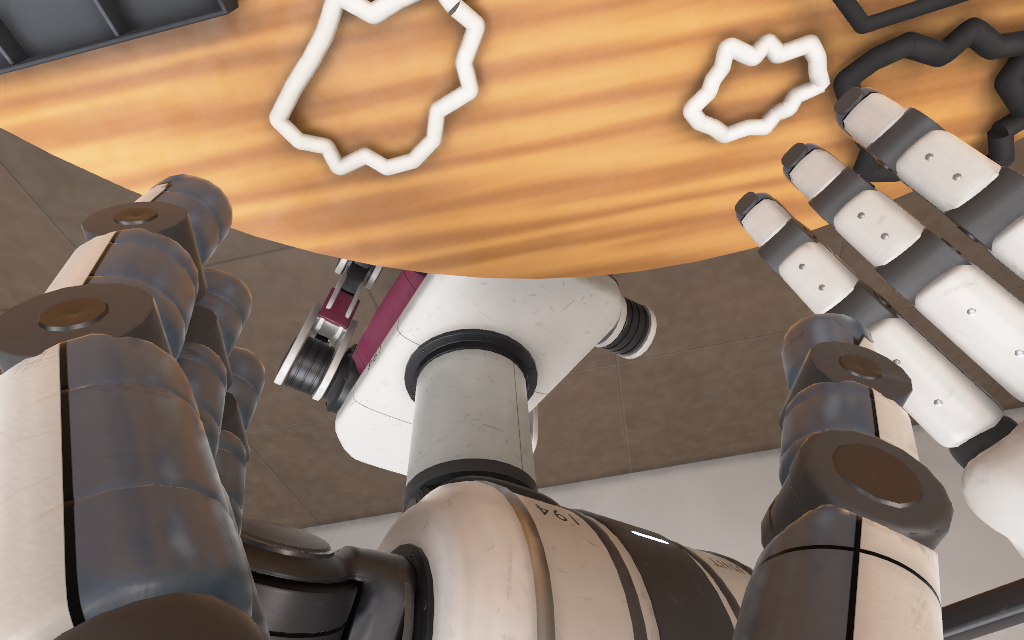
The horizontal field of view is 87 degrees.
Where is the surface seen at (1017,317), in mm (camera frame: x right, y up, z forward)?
(137, 1, 147)

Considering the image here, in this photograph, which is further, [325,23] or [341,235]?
[341,235]

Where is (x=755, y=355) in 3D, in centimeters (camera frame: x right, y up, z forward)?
(72.8, -10.6, 162.1)

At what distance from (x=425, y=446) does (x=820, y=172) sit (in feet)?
1.772

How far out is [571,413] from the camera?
1.748 m

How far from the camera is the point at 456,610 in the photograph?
28.1 centimetres

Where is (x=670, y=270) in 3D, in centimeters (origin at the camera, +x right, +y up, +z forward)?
(40.9, 12.8, 139.8)

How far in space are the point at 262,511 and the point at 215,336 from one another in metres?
2.209

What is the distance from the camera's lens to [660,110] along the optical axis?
404 millimetres

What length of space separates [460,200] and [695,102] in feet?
0.624

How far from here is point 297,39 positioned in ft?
1.179

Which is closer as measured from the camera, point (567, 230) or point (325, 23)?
point (325, 23)

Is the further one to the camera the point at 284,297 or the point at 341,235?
the point at 284,297

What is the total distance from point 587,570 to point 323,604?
0.484ft

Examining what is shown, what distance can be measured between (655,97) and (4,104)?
0.457m

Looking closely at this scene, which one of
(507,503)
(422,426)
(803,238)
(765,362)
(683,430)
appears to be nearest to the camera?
(803,238)

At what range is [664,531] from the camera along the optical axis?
1804 millimetres

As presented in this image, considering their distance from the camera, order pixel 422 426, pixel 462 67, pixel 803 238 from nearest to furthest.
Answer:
pixel 803 238
pixel 462 67
pixel 422 426

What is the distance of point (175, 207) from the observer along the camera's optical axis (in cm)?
10.1

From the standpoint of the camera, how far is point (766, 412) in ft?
5.911

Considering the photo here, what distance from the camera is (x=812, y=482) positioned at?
0.277 feet

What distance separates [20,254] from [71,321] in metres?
1.623

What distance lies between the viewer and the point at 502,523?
12.58 inches
